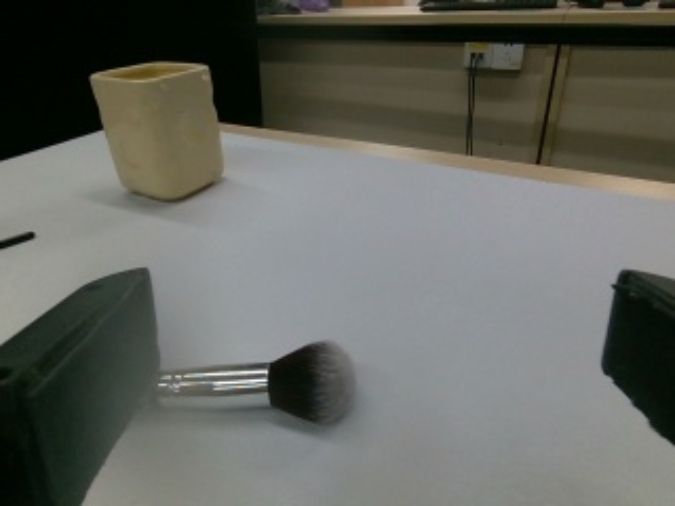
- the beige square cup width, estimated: 95mm.
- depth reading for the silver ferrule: 208mm.
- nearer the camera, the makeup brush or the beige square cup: The makeup brush.
